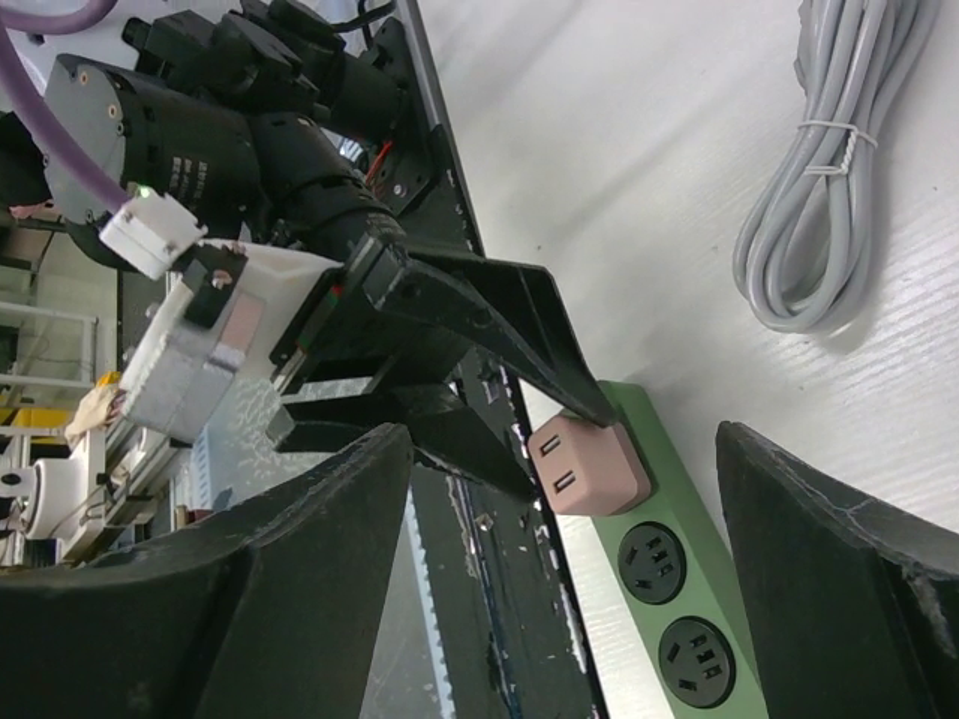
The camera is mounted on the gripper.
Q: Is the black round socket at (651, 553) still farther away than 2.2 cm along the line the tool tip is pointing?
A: Yes.
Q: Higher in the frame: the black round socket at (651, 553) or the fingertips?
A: The fingertips.
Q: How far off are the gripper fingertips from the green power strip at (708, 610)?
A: 0.165 m.
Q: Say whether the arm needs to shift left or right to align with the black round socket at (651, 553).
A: Right.
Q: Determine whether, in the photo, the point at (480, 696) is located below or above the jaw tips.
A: Below.
